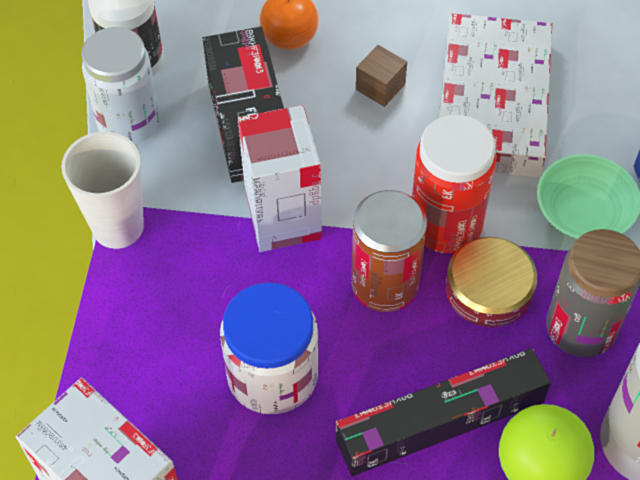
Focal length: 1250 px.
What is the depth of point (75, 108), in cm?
222.5
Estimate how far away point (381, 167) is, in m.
1.30
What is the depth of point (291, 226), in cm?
121.8
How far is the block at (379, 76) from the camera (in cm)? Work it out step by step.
True size ≈ 5.3 cm
Endpoints: (368, 97), (393, 54)
Size in pixels = √((393 − 368)² + (97 − 54)²) = 50 px
Distance from the camera = focal length × true size / size in pixels = 1250 × 5.3 / 50 = 132.5 cm
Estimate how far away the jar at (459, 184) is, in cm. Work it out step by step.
True size ≈ 7.0 cm
Endpoints: (414, 179), (490, 188)
Size in pixels = √((490 − 414)² + (188 − 179)²) = 77 px
Distance from the camera = focal length × true size / size in pixels = 1250 × 7.0 / 77 = 113.6 cm
